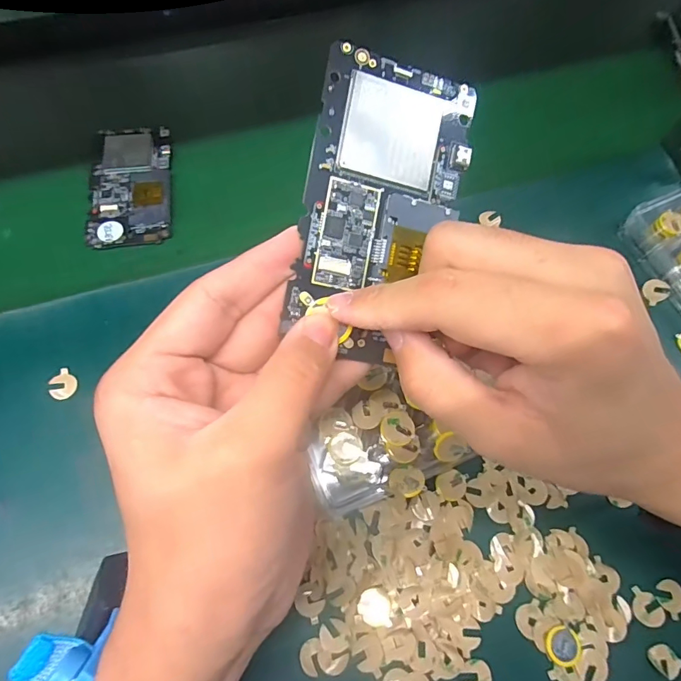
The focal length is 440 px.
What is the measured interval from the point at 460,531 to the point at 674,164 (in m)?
0.362

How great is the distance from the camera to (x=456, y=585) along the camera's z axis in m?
0.264

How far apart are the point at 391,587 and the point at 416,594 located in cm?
1.5

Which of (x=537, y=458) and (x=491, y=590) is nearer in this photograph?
(x=537, y=458)

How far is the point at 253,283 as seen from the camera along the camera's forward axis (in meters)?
0.176

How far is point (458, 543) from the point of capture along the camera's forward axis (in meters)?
0.274

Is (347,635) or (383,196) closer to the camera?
(383,196)

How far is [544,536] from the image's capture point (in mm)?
278

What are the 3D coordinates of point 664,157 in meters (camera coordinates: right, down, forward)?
(0.283, -0.160, 0.387)

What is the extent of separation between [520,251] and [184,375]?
12.8cm

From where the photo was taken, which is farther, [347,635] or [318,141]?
[347,635]

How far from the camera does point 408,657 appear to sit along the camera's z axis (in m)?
0.250

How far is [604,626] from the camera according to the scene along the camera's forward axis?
260 millimetres

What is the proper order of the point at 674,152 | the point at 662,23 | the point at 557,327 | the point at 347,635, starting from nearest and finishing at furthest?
the point at 557,327
the point at 347,635
the point at 674,152
the point at 662,23

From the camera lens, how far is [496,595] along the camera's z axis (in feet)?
0.867

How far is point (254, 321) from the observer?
0.180 meters

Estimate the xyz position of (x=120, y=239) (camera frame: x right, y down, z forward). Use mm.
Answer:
(-179, -83, 361)

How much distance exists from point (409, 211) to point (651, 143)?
0.347m

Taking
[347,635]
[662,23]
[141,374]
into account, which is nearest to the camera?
[141,374]

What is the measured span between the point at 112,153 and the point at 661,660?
533 mm

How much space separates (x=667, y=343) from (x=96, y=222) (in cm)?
46.5

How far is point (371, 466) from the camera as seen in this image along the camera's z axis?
0.254m

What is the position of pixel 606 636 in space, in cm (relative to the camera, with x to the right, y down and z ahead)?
(15.5, 17.2, 25.8)
